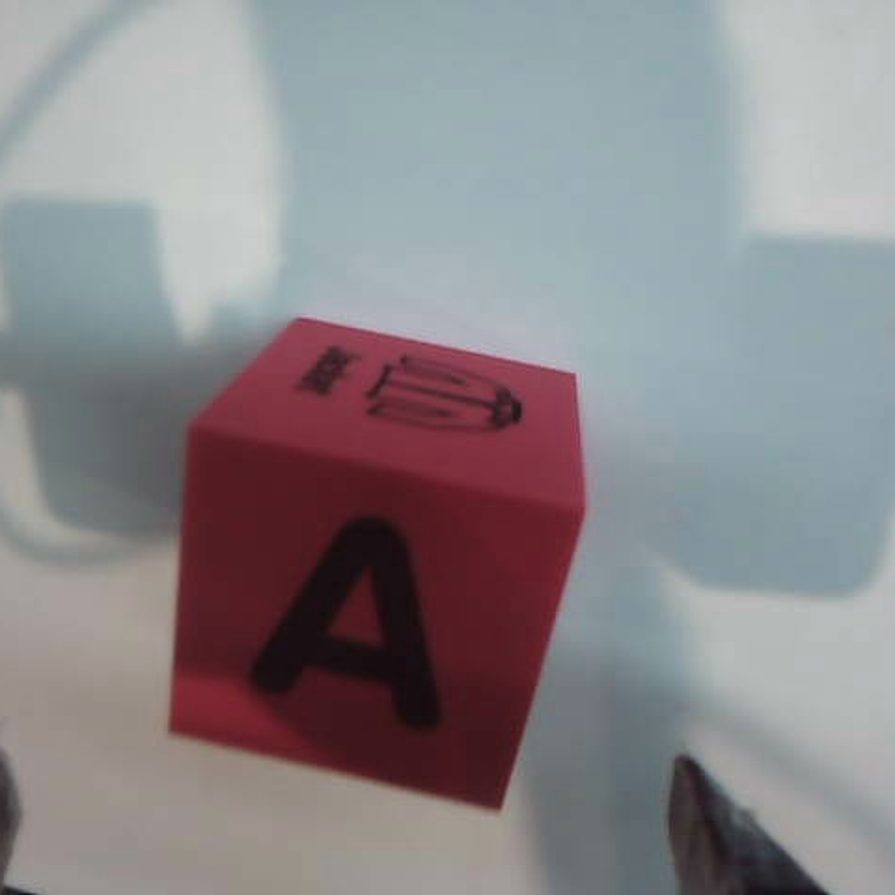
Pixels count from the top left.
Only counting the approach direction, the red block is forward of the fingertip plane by 26 millimeters.
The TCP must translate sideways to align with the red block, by 4 millimeters right.
